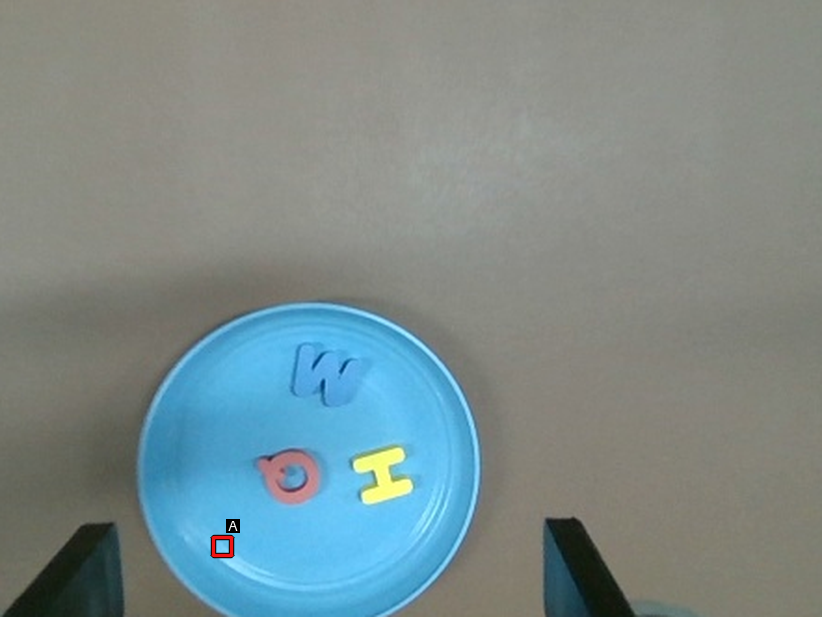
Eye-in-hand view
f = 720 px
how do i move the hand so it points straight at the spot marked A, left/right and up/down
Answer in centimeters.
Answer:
Shift 8 cm to the left and 14 cm down.
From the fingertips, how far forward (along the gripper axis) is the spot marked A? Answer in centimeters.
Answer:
25 cm along the approach axis.
